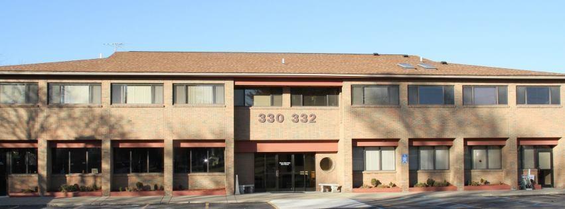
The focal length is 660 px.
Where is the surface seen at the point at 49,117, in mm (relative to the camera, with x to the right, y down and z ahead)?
(-11556, 658, 32656)

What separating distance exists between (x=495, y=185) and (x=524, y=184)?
1485mm

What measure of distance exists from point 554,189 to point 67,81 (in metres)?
25.9

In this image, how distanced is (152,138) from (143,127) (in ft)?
2.40

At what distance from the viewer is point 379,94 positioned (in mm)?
34531

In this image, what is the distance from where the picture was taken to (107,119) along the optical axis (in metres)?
32.9

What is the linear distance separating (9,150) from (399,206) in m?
19.5

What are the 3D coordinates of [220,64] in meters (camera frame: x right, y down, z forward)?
(-3.41, -2.21, 35.97)

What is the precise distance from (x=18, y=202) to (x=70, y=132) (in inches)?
171

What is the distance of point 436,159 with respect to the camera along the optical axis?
35531 mm

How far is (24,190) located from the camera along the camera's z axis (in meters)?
32.7

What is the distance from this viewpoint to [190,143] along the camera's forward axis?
33812 mm

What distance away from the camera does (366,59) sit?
130 feet

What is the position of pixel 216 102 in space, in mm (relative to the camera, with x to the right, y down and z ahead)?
(-3393, -102, 33656)

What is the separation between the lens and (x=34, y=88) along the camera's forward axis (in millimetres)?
32688

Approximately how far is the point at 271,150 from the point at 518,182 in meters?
13.4

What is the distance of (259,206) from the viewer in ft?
93.8

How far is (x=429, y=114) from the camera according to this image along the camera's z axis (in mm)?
34719
